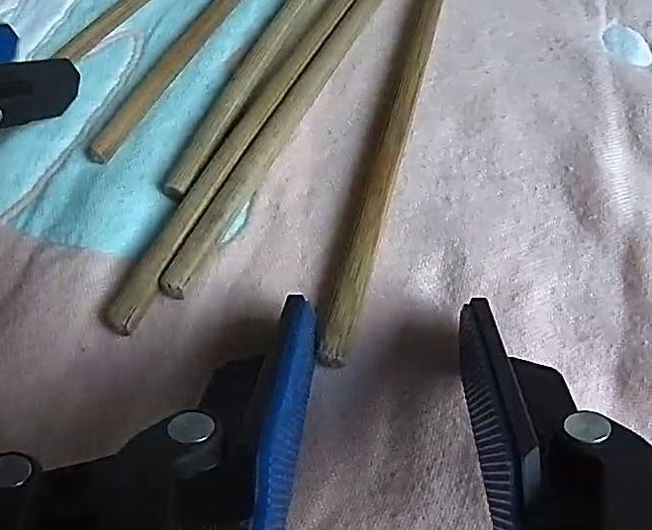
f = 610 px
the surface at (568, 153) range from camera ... 15.7 centimeters.
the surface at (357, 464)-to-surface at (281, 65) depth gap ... 5.9 centimeters.
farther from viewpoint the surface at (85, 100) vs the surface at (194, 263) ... The surface at (85, 100).
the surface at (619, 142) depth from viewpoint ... 15.7 centimeters.
